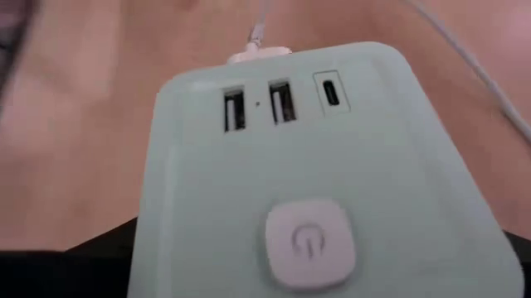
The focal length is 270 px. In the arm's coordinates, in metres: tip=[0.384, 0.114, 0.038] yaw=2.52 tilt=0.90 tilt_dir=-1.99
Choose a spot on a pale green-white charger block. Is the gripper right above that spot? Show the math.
Pale green-white charger block: at (315, 190)
Spot straight below the gripper: (292, 194)
Gap right in the image ≈ 0.013 m
Gap up in the image ≈ -0.019 m
Image right, in the arm's axes = (cos(yaw), sin(yaw)) = (cos(2.52), sin(2.52)) = (-0.813, 0.582)
Image up, in the arm's axes = (-sin(yaw), cos(yaw)) = (-0.582, -0.813)
Move = gap right × image right + gap up × image up = 0.013 × (-0.813, 0.582) + (-0.019) × (-0.582, -0.813) = (0.000, 0.023) m
Target = tip + move = (0.384, 0.114) + (0.000, 0.023) = (0.384, 0.137) m
Length of the move = √(0.000² + 0.023²) = 0.023 m
Lined up (within 0.02 m)? 0.023 ≥ 0.02, so no
